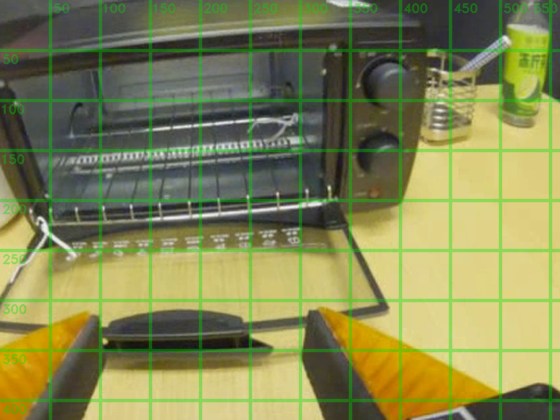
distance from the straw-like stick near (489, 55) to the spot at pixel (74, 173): 18.8 inches
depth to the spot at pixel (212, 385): 10.1 inches
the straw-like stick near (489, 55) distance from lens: 17.1 inches
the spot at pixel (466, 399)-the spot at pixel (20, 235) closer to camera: The spot at pixel (466, 399)
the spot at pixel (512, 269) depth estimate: 12.8 inches
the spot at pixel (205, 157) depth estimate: 16.4 inches
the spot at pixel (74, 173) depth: 15.3 inches
